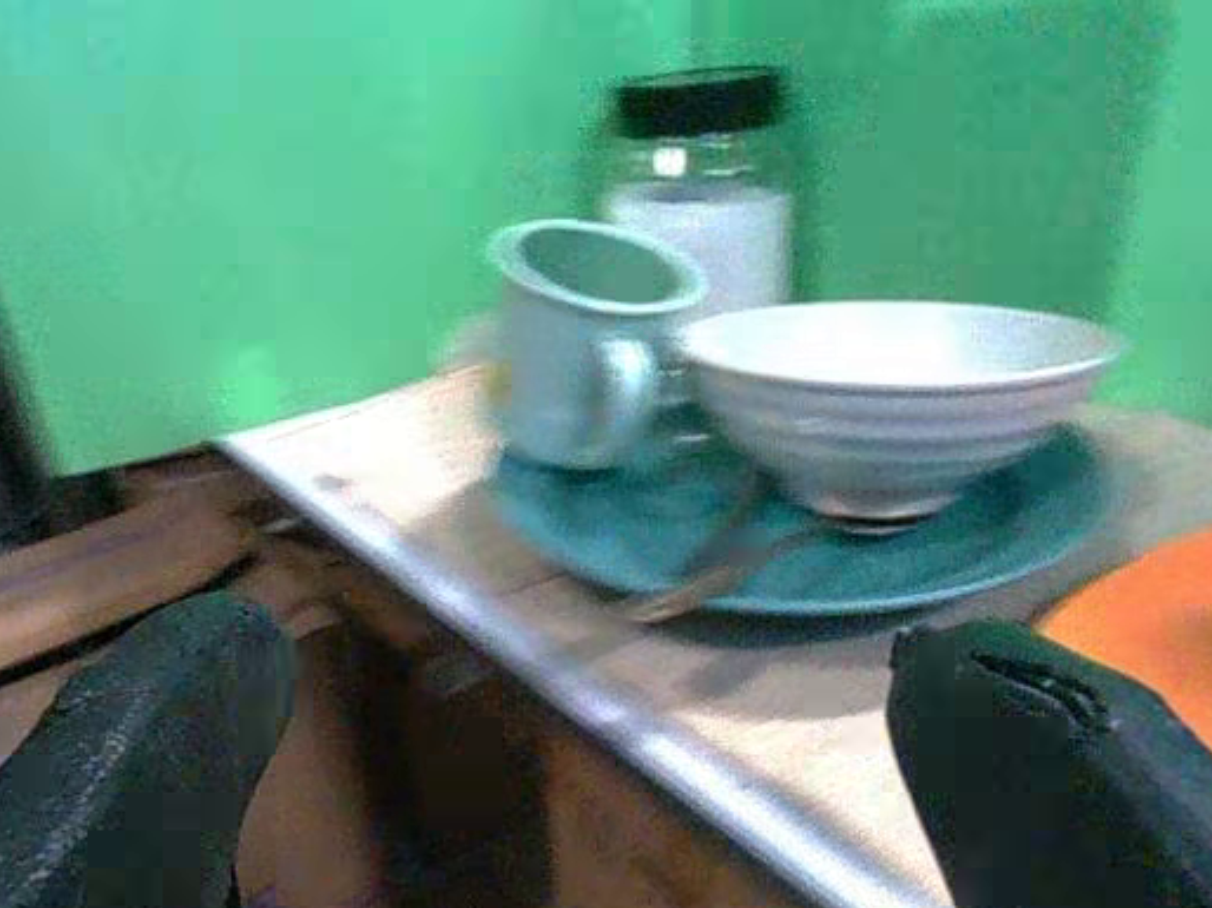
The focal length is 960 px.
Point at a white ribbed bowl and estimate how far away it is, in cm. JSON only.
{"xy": [875, 406], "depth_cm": 27.3}
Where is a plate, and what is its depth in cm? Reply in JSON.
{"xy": [626, 529], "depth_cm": 34.5}
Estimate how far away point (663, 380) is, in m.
0.33
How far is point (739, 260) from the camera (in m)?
0.47
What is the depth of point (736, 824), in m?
0.24
